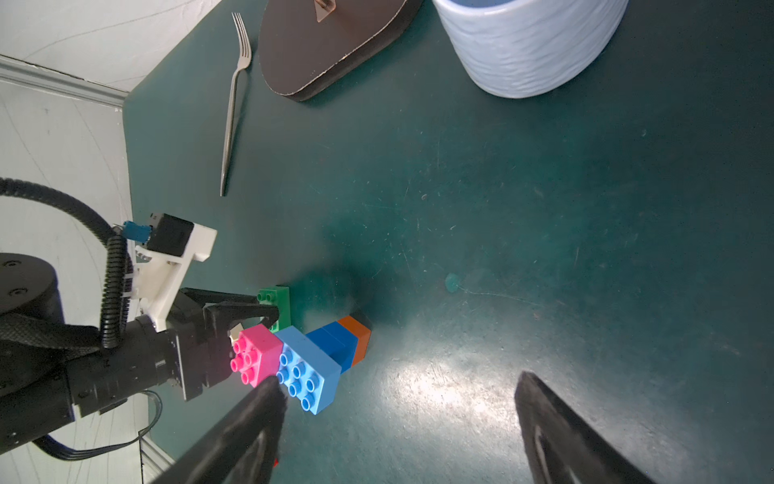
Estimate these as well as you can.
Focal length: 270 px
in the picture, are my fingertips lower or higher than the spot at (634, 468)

higher

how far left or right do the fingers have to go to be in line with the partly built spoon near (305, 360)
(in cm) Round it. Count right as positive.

-7

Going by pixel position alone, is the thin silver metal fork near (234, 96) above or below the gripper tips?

above

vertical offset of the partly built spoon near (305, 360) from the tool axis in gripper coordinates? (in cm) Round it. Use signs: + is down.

9

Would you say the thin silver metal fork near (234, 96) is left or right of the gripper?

left

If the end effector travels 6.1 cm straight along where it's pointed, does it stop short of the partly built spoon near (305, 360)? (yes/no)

yes

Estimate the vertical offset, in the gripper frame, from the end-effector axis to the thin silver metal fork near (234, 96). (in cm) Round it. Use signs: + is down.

-8

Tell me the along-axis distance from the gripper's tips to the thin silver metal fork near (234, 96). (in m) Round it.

0.37

